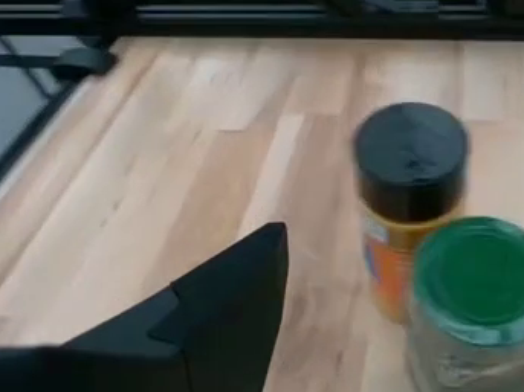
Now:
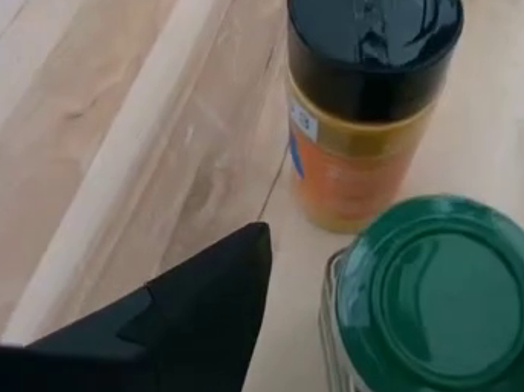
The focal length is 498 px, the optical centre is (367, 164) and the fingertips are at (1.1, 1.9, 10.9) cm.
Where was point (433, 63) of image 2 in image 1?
[456, 173]
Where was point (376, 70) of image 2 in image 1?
[417, 184]
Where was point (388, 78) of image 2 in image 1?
[427, 188]
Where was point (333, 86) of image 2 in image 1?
[390, 200]
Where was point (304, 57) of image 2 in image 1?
[370, 185]
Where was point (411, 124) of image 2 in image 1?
[451, 219]
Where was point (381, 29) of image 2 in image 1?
[418, 158]
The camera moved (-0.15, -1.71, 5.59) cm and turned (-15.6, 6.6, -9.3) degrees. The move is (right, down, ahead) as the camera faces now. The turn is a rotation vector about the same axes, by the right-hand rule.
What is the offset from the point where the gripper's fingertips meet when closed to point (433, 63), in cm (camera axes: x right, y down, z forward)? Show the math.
In image 1: (456, 173)
Lens distortion: small
With the camera's turn undone = (456, 173) rotated by (15.6, -6.6, 9.3) degrees = (408, 46)
Shift in x = 408 - 433 = -25 px
Pixels from centre = 408 - 367 = 41 px
Depth = (focal length × move right - pixels from centre × move ahead) / shift = (498 × (-0.15) - 41 × 5.59) / (-25) = (-74.7 - 229.19) / (-25) = -303.89 / (-25) = 12.2 cm
Right of the camera = (x - centre x) × depth / focal length = (433 - 367) × 12.2 / 498 = 1.6 cm
Down from the camera = (y - centre y) × depth / focal length = (63 - 164) × 12.2 / 498 = -2.5 cm
From the fingertips = (right, down, depth) - fingertips = (1.6, -2.5, 12.2) - (1.1, 1.9, 10.9) = (0.5, -4.4, 1.3) cm
If I closed now, would that point be between the fingertips? no
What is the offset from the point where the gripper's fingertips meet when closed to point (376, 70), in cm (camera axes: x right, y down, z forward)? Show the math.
In image 1: (417, 184)
Lens distortion: small, but the shift is too small to rely on once the turn is undone
Depth by eye ≈ 11.4 cm
Right of the camera = (x - centre x) × depth / focal length = (376 - 367) × 11.4 / 498 = 0.2 cm
Down from the camera = (y - centre y) × depth / focal length = (70 - 164) × 11.4 / 498 = -2.2 cm
From the fingertips = (right, down, depth) - fingertips = (0.2, -2.2, 11.4) - (1.1, 1.9, 10.9) = (-0.9, -4.1, 0.5) cm
If I closed now, would that point be between the fingertips? no
